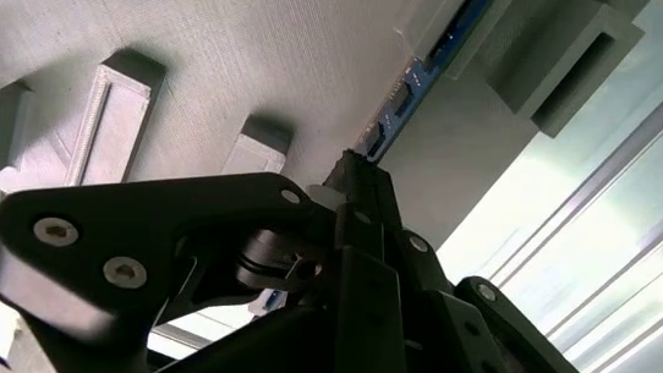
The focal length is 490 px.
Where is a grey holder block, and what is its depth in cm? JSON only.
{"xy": [587, 38], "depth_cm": 12.8}
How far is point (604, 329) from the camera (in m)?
0.224
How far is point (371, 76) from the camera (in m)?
0.156
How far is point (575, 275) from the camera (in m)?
0.208
